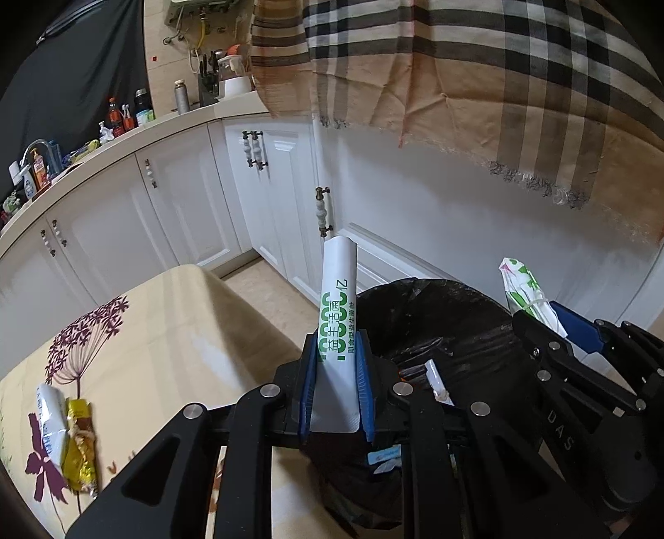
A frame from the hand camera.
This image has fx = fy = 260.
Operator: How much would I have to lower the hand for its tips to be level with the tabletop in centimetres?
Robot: To bring its tips level with the tabletop, the hand must descend 3.2 cm.
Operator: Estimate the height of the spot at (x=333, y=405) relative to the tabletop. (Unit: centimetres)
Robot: The spot at (x=333, y=405) is 3.9 cm above the tabletop.
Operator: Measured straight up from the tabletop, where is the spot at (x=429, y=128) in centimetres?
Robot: Relative to the tabletop, the height of the spot at (x=429, y=128) is 10.5 cm.
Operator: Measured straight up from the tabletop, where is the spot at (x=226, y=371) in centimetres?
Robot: Relative to the tabletop, the height of the spot at (x=226, y=371) is 0.0 cm.
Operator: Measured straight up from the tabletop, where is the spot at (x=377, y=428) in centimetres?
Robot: The spot at (x=377, y=428) is 7.0 cm above the tabletop.
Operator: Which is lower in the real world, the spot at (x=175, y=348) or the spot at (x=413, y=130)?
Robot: The one that's lower is the spot at (x=175, y=348).
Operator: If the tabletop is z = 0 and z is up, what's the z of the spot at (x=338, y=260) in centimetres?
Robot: Relative to the tabletop, the height of the spot at (x=338, y=260) is 6.7 cm.
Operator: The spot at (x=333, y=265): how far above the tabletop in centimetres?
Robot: Relative to the tabletop, the height of the spot at (x=333, y=265) is 6.6 cm.
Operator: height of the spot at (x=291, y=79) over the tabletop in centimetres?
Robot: Relative to the tabletop, the height of the spot at (x=291, y=79) is 17.1 cm.
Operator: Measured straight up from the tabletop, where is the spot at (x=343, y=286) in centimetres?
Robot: Measured up from the tabletop, the spot at (x=343, y=286) is at 6.1 cm.
